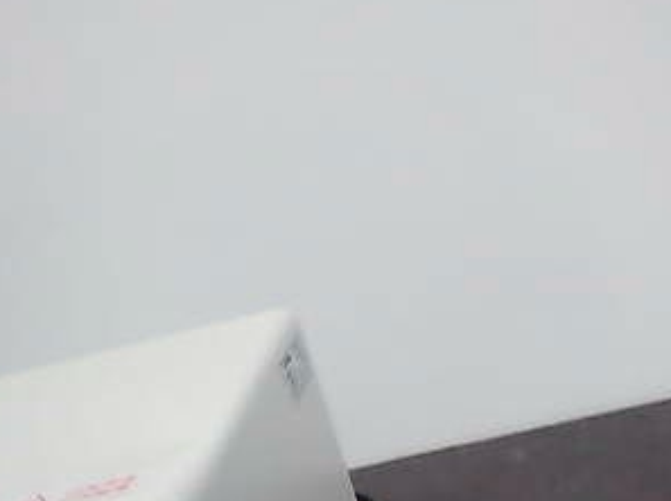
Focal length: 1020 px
What depth would a depth sensor at the camera report for point column 457, row 66?

approx. 70.0 centimeters

distance from camera to point column 116, row 113?

approx. 73.6 centimeters

Which is nearer to us in this shot, point column 202, row 488 or point column 412, row 328?

point column 202, row 488

